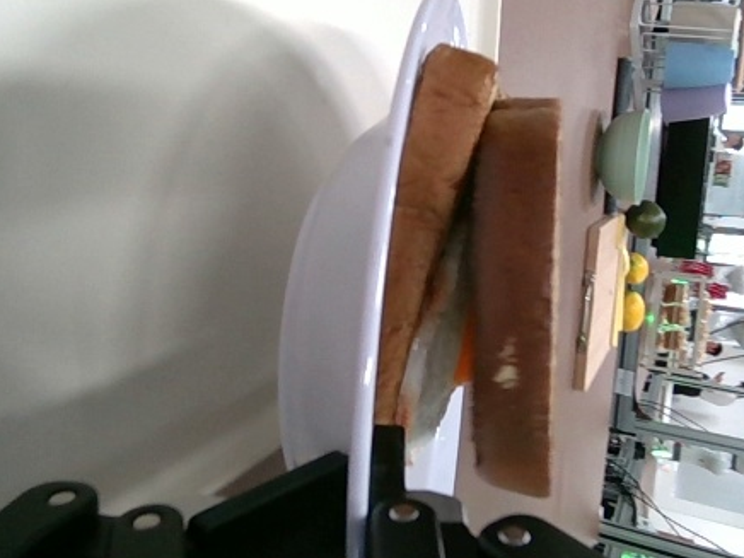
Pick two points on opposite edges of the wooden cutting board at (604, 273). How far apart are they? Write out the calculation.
Physical size ≈ 24.0 cm
Edges: (596, 372), (610, 217)
Apparent size = √((610 - 596)² + (372 - 217)²) = 156 px
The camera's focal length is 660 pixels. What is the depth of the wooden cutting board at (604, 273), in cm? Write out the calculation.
Distance = focal length · physical size / apparent size = 660 · 24.0 / 156 = 101.5 cm
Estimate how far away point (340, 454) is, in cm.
14.0
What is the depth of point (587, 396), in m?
1.079
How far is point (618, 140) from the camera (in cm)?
88.8
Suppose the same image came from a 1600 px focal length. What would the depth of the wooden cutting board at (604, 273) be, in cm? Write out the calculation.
Distance = focal length · physical size / apparent size = 1600 · 24.0 / 156 = 246.2 cm
